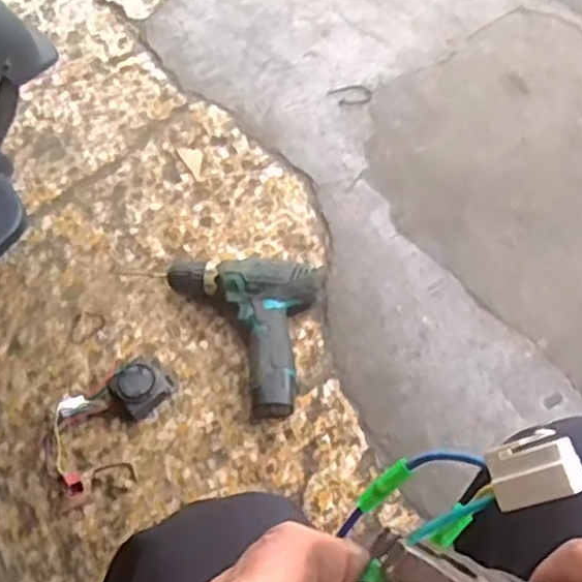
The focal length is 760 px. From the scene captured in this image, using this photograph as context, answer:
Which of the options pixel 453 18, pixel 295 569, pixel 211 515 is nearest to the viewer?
pixel 295 569

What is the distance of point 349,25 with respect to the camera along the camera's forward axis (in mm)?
1236

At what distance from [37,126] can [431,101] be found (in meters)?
0.583

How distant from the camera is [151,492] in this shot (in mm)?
835

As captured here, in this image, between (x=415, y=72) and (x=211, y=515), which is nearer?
(x=211, y=515)

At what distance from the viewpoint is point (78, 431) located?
0.873 metres

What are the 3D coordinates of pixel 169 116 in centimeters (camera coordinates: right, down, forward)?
(-17.6, -25.2, 109.6)

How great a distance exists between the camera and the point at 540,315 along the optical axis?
936mm

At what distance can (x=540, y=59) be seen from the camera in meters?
1.263

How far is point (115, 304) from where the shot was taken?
95.3cm

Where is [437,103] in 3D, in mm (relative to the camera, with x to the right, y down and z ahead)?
(223, -284, 1146)

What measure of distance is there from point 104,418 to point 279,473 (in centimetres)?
21.6

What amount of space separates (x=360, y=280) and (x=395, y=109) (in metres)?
0.313

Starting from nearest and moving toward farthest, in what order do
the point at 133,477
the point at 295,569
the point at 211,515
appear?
the point at 295,569 < the point at 211,515 < the point at 133,477

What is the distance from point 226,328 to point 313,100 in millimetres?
399

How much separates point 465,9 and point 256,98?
461 mm

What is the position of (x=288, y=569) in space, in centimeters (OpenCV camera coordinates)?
(-0.1, 8.1, 21.9)

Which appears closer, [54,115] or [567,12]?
[54,115]

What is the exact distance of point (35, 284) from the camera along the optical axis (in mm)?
973

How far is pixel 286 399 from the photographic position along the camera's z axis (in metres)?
0.843

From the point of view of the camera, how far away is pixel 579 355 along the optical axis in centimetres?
91.0

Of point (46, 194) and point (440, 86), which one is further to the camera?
point (440, 86)

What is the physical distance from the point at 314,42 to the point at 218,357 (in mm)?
559
